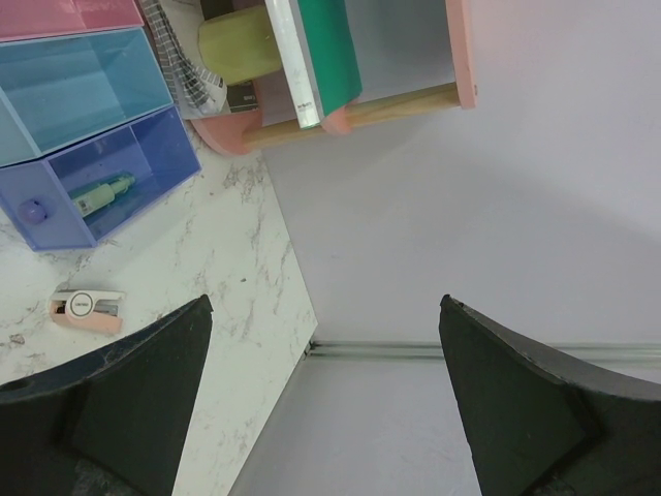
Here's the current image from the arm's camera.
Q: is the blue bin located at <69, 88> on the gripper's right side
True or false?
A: false
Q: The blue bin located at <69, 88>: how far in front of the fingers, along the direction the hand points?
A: 28.9 centimeters
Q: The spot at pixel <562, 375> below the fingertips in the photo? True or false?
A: true
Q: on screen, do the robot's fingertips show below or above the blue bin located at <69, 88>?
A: below
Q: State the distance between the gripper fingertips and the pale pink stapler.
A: 31.0 centimeters
